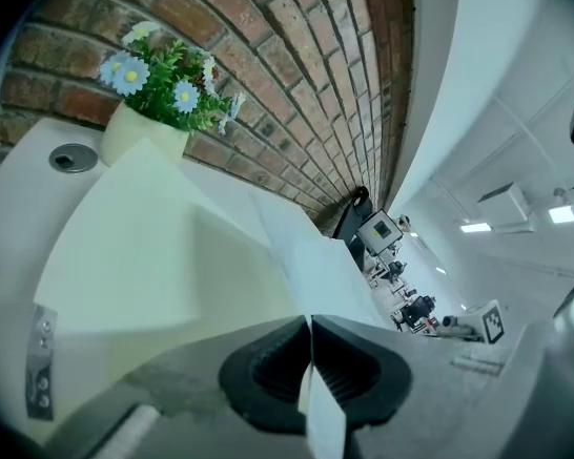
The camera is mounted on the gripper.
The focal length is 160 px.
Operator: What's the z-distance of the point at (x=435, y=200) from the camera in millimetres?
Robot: about 2794 millimeters
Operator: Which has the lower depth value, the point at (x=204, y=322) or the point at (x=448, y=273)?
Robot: the point at (x=204, y=322)
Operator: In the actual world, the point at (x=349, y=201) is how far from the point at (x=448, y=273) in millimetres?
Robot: about 4249 millimeters
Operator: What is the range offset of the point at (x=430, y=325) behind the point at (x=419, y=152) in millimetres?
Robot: about 1612 millimeters
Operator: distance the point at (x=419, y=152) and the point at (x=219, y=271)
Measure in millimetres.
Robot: about 1118 millimeters
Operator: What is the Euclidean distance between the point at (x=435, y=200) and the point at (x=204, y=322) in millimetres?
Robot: about 4526 millimeters
